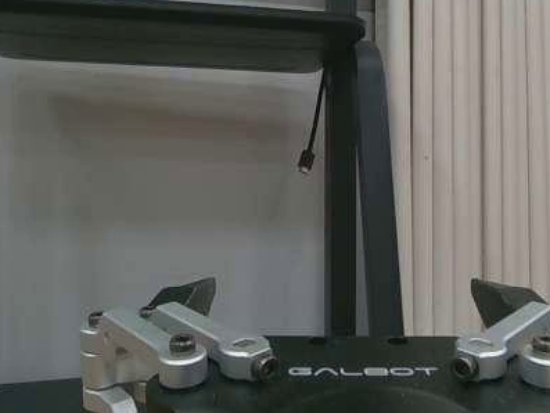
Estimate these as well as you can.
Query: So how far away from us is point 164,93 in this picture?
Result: ~0.900 metres.
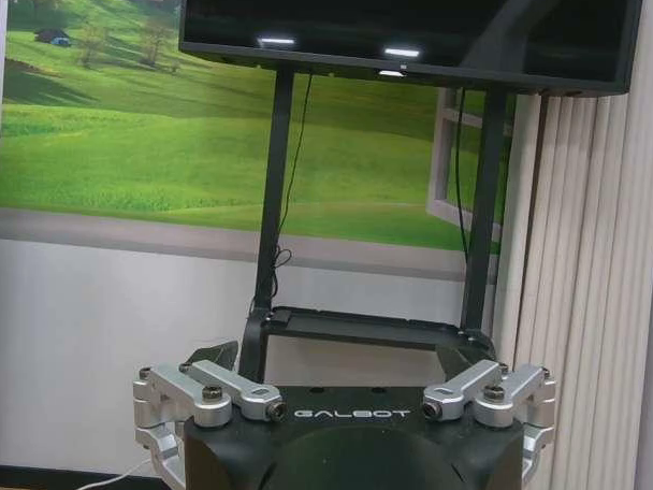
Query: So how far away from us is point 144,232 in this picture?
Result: ~1.138 metres.
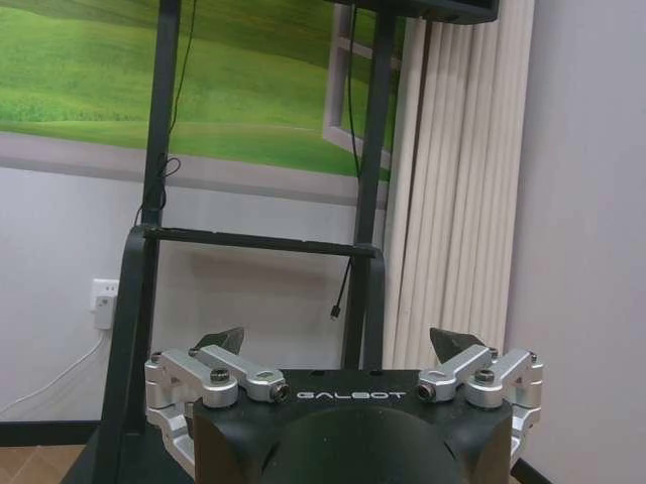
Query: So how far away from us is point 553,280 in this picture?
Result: ~1.009 metres.
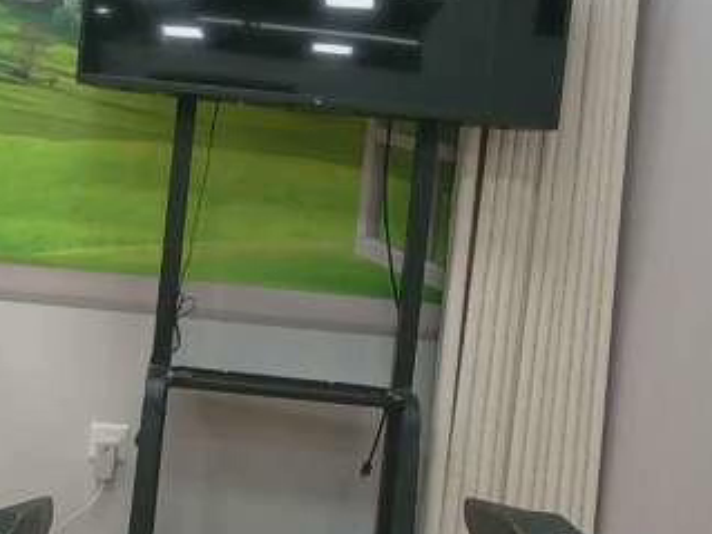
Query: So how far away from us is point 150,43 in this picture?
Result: ~1.718 metres.
